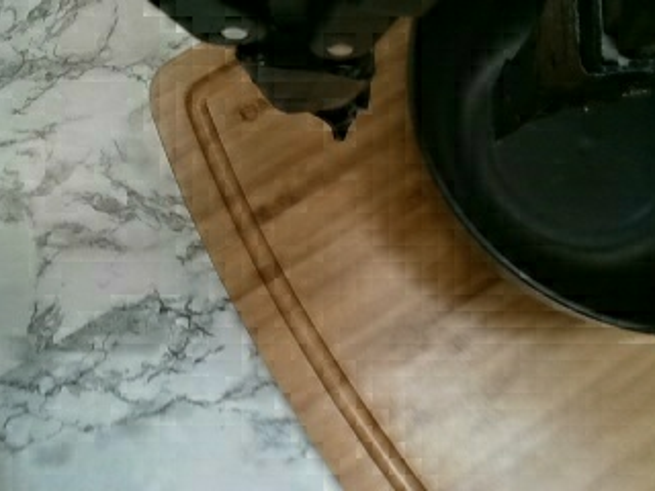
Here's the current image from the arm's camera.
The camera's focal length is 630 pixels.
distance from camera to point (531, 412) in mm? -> 253 millimetres
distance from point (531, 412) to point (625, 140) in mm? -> 123 millimetres
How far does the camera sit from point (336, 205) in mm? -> 268 millimetres
